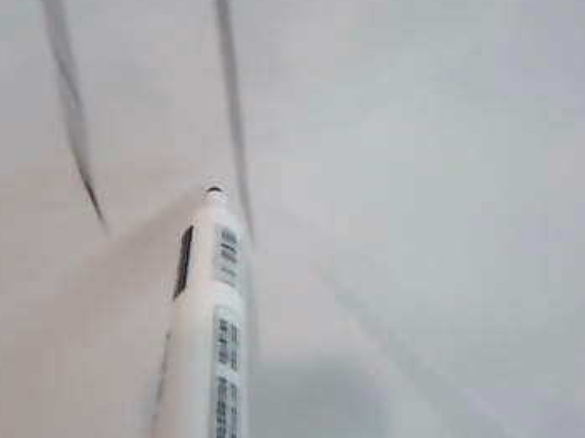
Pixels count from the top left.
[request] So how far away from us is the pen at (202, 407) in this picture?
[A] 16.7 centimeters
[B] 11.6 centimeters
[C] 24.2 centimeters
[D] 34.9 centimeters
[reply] B
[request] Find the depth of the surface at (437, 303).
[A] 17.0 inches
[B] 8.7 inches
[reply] B
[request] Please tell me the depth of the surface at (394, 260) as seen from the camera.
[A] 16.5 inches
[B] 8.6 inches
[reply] B
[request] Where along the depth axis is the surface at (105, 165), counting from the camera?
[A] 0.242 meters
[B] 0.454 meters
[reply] A
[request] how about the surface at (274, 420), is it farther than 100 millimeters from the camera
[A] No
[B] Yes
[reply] B
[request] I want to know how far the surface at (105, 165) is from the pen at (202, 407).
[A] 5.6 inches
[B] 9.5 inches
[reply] A
